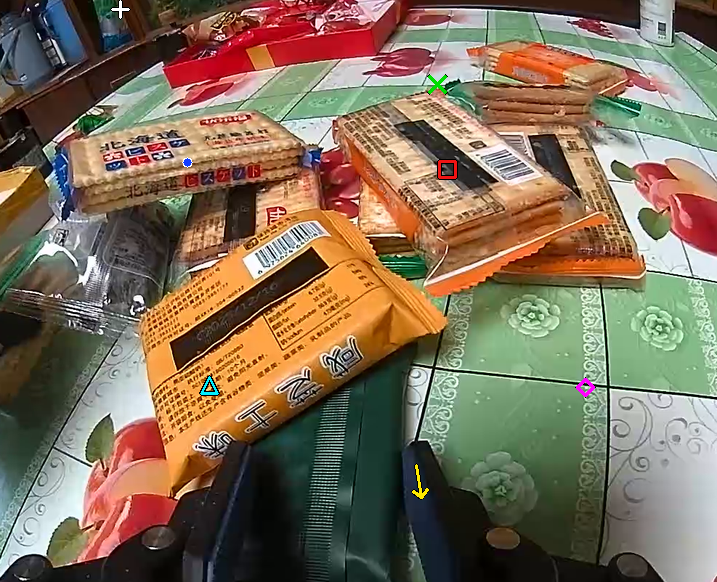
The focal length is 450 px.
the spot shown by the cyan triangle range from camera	0.127m.
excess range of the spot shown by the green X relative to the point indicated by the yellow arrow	0.226m.
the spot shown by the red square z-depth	0.157m.
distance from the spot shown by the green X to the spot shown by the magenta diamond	0.271m.
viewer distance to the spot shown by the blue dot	0.171m.
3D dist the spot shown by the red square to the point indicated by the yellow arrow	0.113m.
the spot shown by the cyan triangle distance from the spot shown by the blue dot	0.097m.
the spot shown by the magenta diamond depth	0.131m.
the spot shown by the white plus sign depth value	1.151m.
